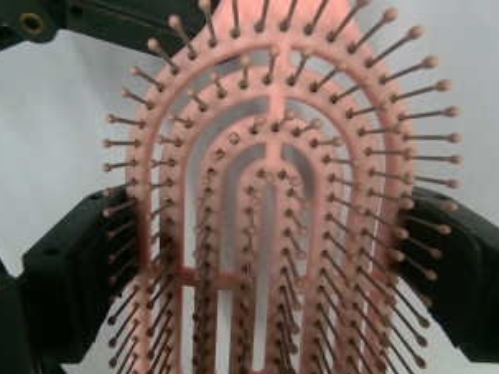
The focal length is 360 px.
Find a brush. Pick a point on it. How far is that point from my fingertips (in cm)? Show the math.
Where the fingertips would meet: pixel (261, 218), depth ≈ 11.2 cm
Brush: pixel (270, 135), depth ≈ 7.8 cm
Forward = object depth - fingertip depth = 7.8 - 11.2 = -3.4 cm
Right of the fingertips ≈ -0.1 cm
Down from the fingertips ≈ -2.0 cm
Total distance = √(forward² + right² + down²) = √((-3.4)² + (-0.1)² + (-2.0)²) = 3.9 cm
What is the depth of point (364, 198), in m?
0.08
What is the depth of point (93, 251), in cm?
6.8
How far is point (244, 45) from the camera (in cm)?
7.2
